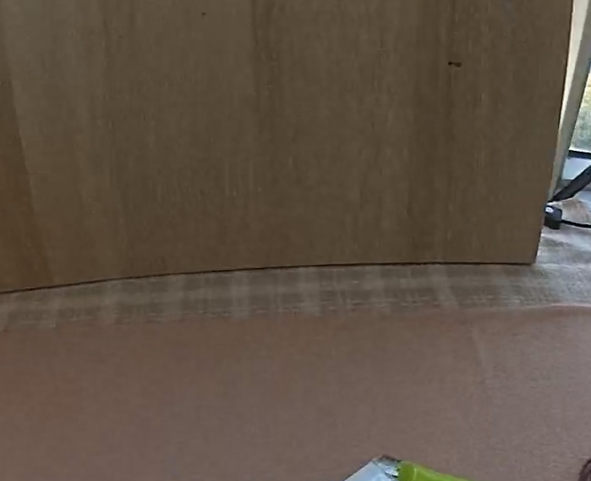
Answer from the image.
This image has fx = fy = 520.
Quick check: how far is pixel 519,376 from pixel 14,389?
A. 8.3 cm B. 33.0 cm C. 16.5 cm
B. 33.0 cm
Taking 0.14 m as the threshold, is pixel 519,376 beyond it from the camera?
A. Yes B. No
A. Yes
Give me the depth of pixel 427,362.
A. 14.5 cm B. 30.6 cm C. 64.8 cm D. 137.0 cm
B. 30.6 cm
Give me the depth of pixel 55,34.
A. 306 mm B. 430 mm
A. 306 mm
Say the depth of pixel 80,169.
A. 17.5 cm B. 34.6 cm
B. 34.6 cm
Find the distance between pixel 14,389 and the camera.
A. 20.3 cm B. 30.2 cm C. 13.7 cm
B. 30.2 cm
